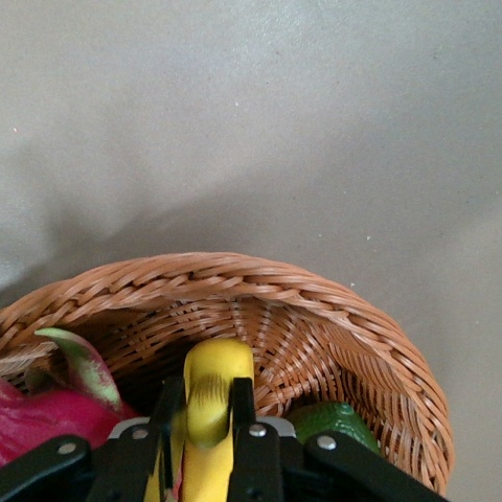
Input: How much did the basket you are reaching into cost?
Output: Can't tell from the photo.
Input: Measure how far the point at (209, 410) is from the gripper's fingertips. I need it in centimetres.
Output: 1.6
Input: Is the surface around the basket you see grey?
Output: Yes, the surface around it is grey.
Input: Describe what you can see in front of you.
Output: A brown woven basket sits on a plain grey surface. Inside it are a bright pink item with a green-tipped leaf, a smooth yellow item and a dark green bumpy item. My black gripper fingers reach in from the bottom, around the yellow item.
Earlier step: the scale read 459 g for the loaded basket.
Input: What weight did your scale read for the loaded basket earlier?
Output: 459 g
